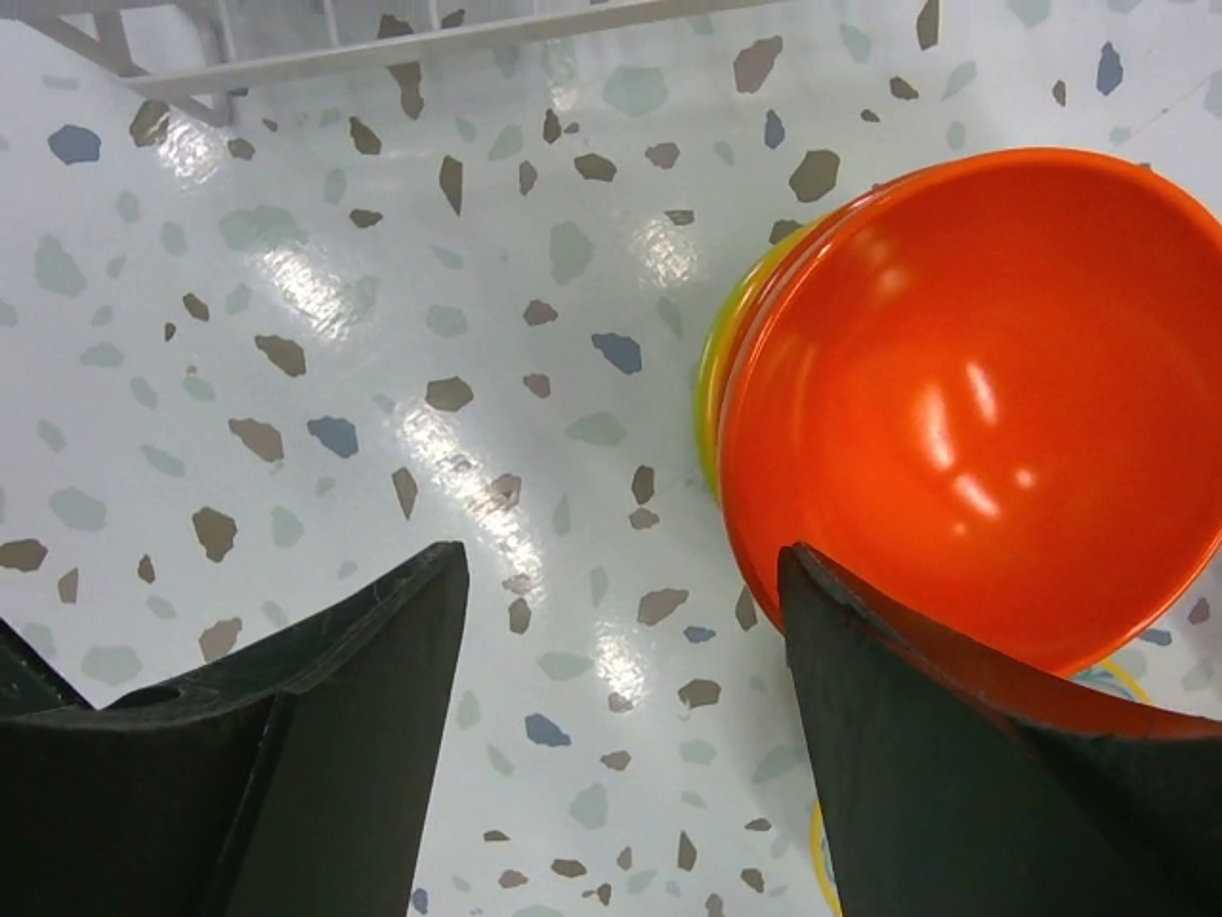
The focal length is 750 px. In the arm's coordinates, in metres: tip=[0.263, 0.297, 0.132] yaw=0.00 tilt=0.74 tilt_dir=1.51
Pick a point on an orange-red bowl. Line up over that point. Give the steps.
Orange-red bowl: pixel (974, 405)
Going straight down, the gripper lands at: (601, 474)
Offset right in the image: about 0.091 m
Offset up in the image: about 0.029 m
Image right, in the arm's axes = (cos(yaw), sin(yaw)) = (cos(0.00), sin(0.00)) = (1.000, 0.000)
Image up, in the arm's axes = (-sin(yaw), cos(yaw)) = (0.000, 1.000)
Move = offset right * image right + offset up * image up = 0.091 * (1.000, 0.000) + 0.029 * (0.000, 1.000) = (0.091, 0.029) m
Target = tip + move = (0.263, 0.297) + (0.091, 0.029) = (0.354, 0.326) m
Distance to move = sqrt(0.091^2 + 0.029^2) = 0.096 m
Lined up to begin with (within 0.02 m)? 0.096 >= 0.02, so no
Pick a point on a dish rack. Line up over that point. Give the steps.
Dish rack: pixel (256, 42)
Going straight down, the gripper lands at: (601, 474)
Offset right in the image: about -0.109 m
Offset up in the image: about 0.139 m
Image right, in the arm's axes = (cos(yaw), sin(yaw)) = (cos(0.00), sin(0.00)) = (1.000, 0.000)
Image up, in the arm's axes = (-sin(yaw), cos(yaw)) = (0.000, 1.000)
Move = offset right * image right + offset up * image up = -0.109 * (1.000, 0.000) + 0.139 * (0.000, 1.000) = (-0.109, 0.139) m
Target = tip + move = (0.263, 0.297) + (-0.109, 0.139) = (0.154, 0.436) m
Distance to move = sqrt((-0.109)^2 + 0.139^2) = 0.177 m
Lined up to begin with (within 0.02 m)? 0.177 >= 0.02, so no
